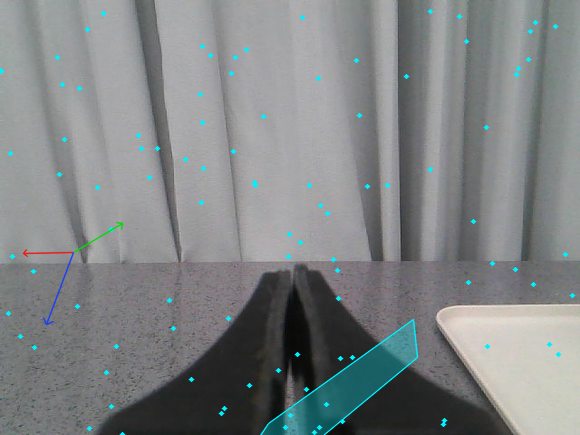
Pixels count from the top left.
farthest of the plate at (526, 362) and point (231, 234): point (231, 234)
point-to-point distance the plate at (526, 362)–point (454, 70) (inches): 16.2
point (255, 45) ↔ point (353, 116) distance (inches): 6.7
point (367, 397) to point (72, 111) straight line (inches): 26.0
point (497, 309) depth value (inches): 17.3
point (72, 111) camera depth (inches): 24.6
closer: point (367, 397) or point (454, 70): point (367, 397)
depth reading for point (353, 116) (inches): 24.9
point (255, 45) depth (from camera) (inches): 24.5
